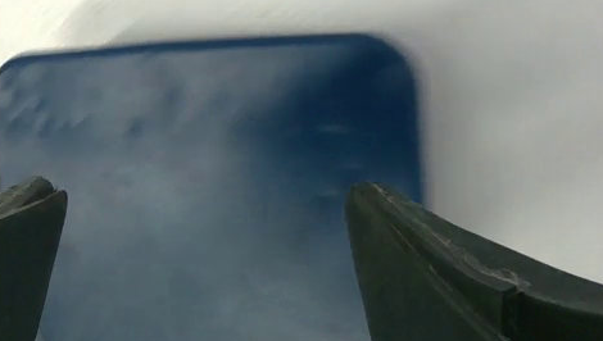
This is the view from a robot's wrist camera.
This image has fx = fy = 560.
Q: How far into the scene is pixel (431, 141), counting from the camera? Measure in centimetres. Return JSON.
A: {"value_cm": 26.5}
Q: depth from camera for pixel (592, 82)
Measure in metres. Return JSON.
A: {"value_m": 0.248}
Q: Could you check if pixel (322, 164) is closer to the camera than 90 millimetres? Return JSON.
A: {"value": false}
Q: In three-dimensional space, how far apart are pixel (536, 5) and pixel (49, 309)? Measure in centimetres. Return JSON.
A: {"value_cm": 25.1}
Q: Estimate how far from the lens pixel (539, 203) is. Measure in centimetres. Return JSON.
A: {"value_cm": 26.2}
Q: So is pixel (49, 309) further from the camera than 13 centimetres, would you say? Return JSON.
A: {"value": true}
